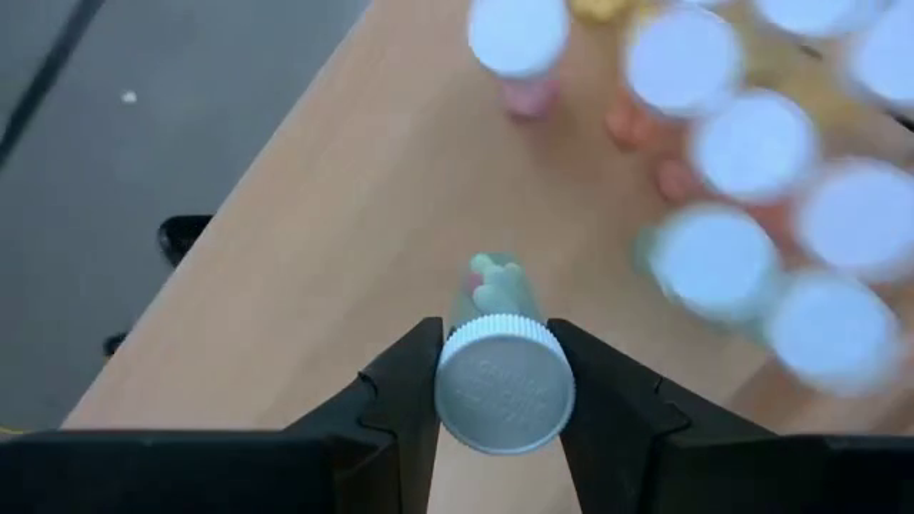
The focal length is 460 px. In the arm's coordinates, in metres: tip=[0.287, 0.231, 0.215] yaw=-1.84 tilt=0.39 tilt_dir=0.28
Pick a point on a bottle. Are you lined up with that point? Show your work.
Bottle: at (500, 379)
Spot straight below the gripper: (502, 341)
Offset right in the picture ≈ 0.002 m
Offset up in the picture ≈ -0.001 m
Picture right, in the arm's axes = (cos(yaw), sin(yaw)) = (cos(-1.84), sin(-1.84)) = (-0.266, -0.964)
Picture up, in the arm's axes = (-sin(yaw), cos(yaw)) = (0.964, -0.266)
Move = offset right * picture right + offset up * picture up = 0.002 * (-0.266, -0.964) + (-0.001) * (0.964, -0.266) = (-0.001, -0.002) m
Target = tip + move = (0.287, 0.231) + (-0.001, -0.002) = (0.286, 0.229) m
Length of the move = sqrt((-0.001)^2 + (-0.002)^2) = 0.002 m
Lined up (within 0.02 m)? 0.002 < 0.02, so yes
